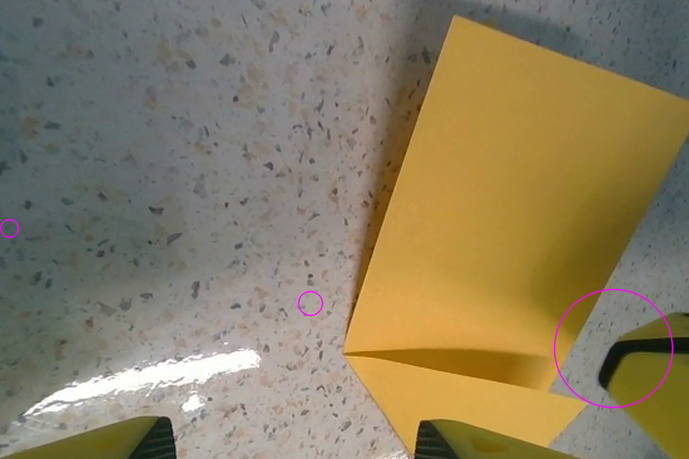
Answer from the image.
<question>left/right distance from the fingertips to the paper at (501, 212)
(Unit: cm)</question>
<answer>right 6.4</answer>
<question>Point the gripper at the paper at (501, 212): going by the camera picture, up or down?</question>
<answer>up</answer>
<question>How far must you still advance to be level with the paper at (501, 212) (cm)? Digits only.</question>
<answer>7.5</answer>
